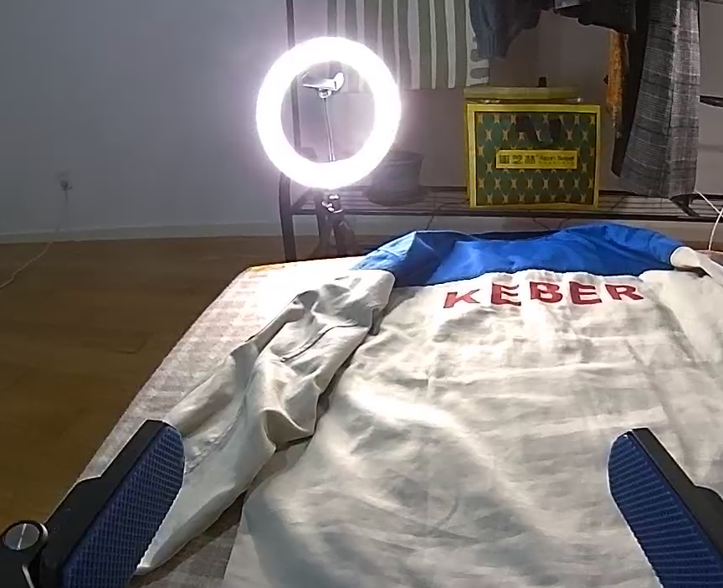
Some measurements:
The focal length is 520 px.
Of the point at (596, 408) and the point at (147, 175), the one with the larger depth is the point at (147, 175).
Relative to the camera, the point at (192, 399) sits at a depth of 52cm.
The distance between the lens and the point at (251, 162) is 169cm.
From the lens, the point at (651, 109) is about 101cm away.
